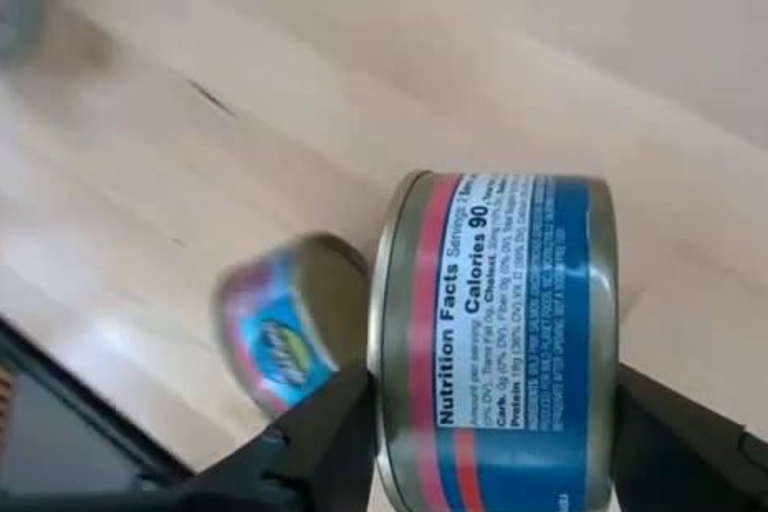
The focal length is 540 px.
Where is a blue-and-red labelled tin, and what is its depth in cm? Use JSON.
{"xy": [492, 305], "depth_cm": 9.3}
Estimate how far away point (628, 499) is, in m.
0.091
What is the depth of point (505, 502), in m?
0.099
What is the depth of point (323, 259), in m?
0.225
